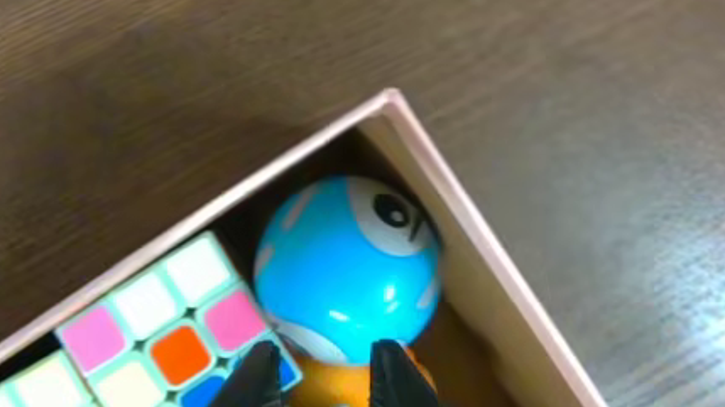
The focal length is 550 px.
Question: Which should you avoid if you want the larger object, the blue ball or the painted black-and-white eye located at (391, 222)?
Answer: the painted black-and-white eye

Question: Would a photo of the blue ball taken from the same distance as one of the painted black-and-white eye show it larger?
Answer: yes

